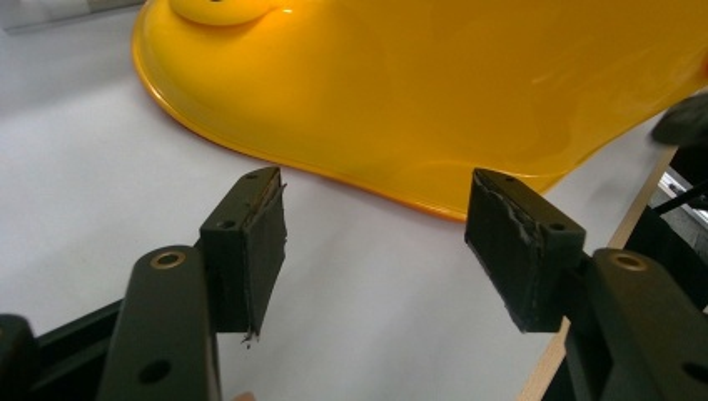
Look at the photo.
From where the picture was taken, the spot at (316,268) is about 15.6 centimeters away.
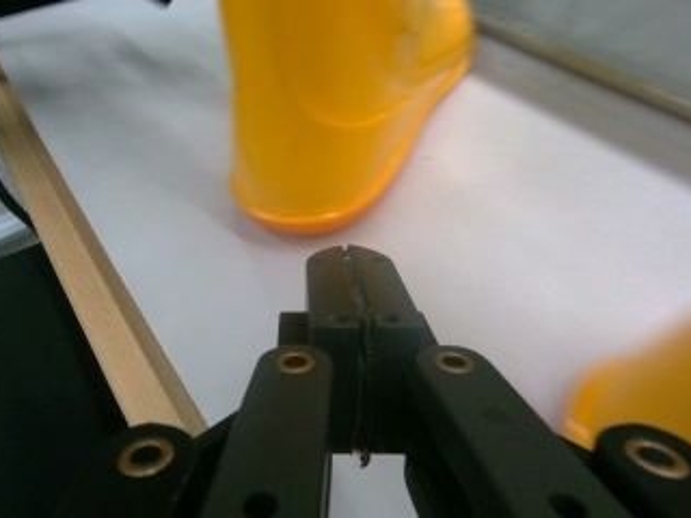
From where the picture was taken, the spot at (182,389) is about 15.2 centimeters away.
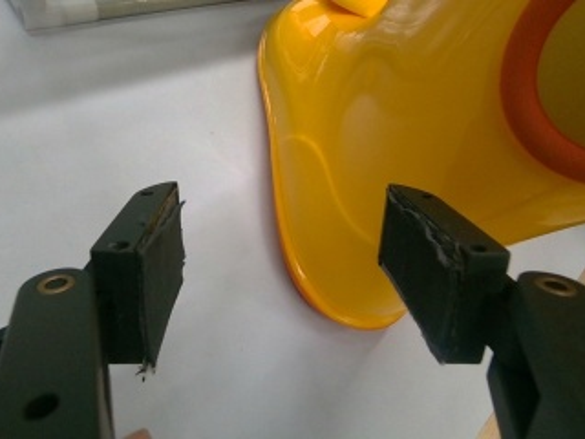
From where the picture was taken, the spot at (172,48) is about 21.2 centimeters away.
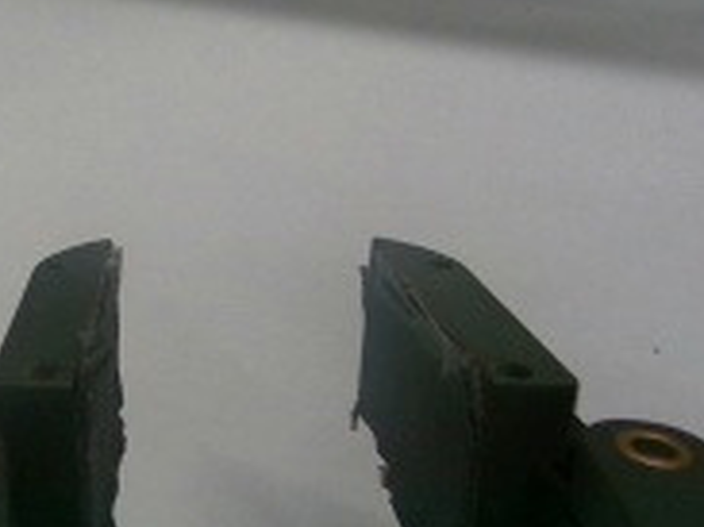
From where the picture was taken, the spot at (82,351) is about 7.5 centimeters away.
